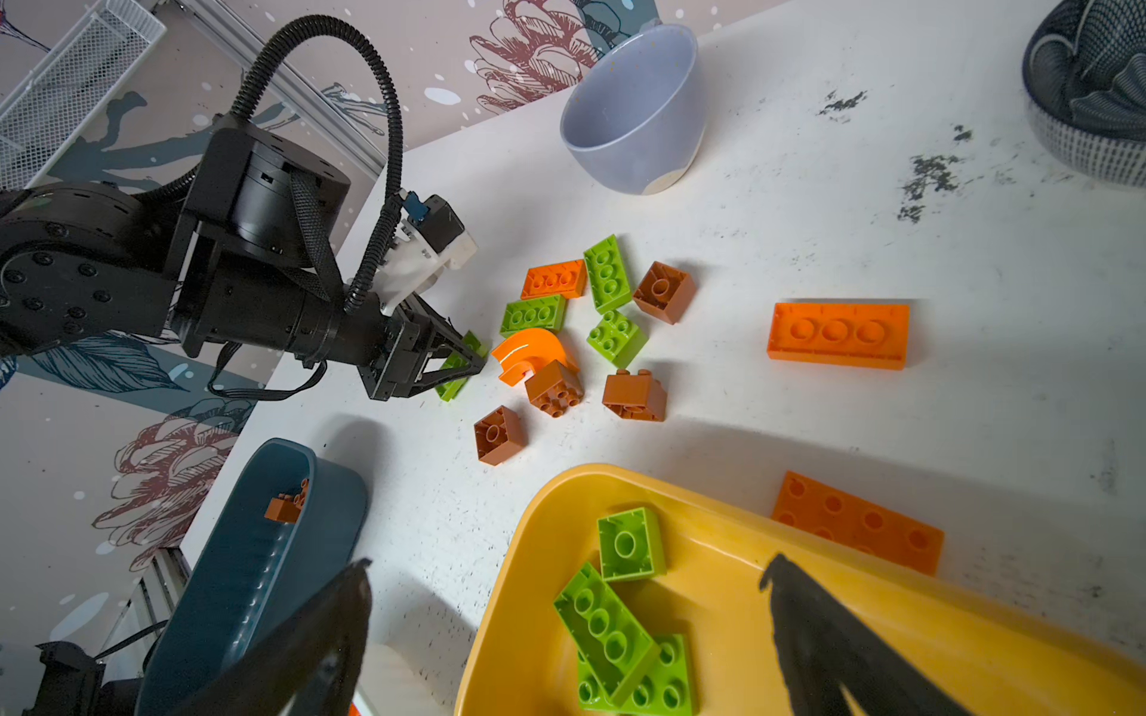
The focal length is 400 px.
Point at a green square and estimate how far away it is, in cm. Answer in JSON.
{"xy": [630, 530], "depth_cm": 23.2}
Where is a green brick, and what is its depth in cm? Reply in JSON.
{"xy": [618, 647], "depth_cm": 20.6}
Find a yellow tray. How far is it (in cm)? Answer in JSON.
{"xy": [714, 555], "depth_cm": 21.9}
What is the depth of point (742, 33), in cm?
38.6
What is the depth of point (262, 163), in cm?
22.3
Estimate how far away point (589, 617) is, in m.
0.220
